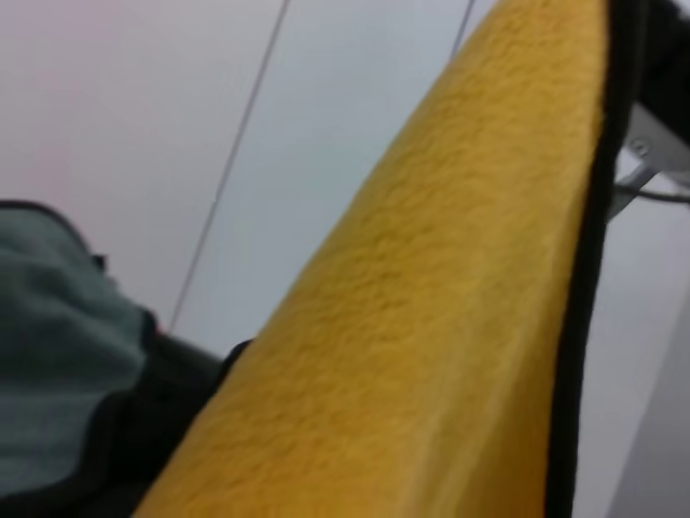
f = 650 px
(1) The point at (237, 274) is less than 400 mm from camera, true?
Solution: No.
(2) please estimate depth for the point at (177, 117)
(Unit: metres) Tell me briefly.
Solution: Looking through the camera, the point at (177, 117) is about 0.511 m away.
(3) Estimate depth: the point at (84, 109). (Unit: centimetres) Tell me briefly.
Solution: Measured from the camera, the point at (84, 109) is 44.3 cm away.
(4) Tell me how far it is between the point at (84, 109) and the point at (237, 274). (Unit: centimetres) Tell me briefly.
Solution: distance from the point at (84, 109) to the point at (237, 274) is roughly 23.0 cm
